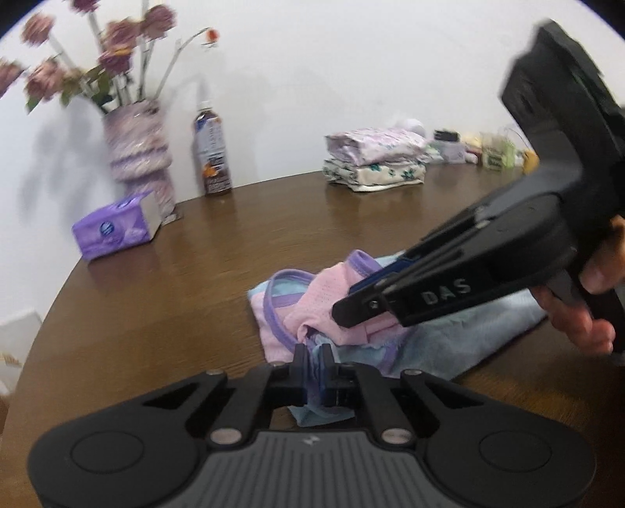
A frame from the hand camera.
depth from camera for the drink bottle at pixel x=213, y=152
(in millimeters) 533 mm
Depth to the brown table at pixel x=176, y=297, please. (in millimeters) 274 mm
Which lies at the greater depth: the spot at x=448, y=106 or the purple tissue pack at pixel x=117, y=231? the spot at x=448, y=106
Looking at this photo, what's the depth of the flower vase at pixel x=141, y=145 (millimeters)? 423 mm
